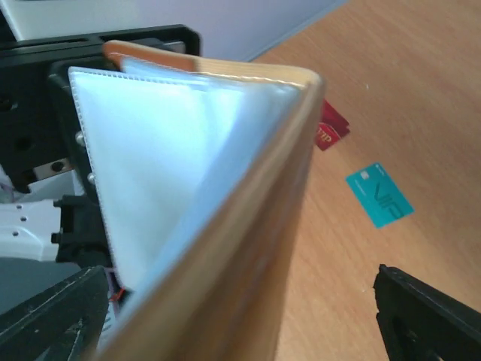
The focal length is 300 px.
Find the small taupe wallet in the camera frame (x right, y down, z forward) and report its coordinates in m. -0.012, -0.011, 0.089
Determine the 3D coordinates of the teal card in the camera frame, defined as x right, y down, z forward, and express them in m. 0.193, 0.028, 0.397
